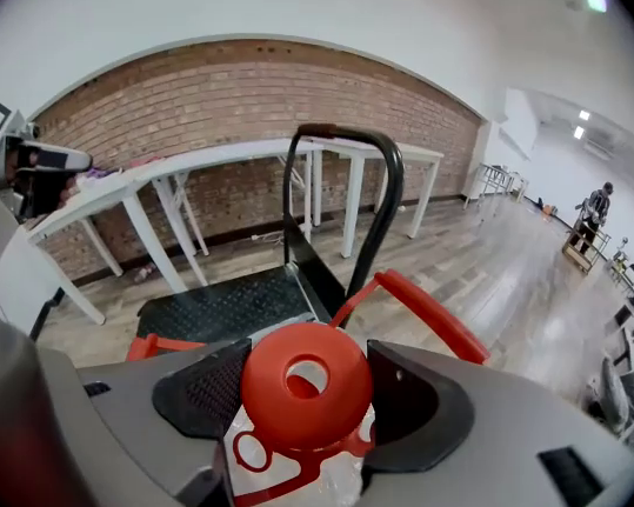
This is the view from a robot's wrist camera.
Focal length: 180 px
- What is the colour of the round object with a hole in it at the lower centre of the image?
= The round object is red.
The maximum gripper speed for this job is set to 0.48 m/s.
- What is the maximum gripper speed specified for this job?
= The maximum gripper speed specified is 0.48 m/s.
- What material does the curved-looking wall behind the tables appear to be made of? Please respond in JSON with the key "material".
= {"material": "brick"}
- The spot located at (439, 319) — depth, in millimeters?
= 101
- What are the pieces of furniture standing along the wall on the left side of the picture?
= They are tables.
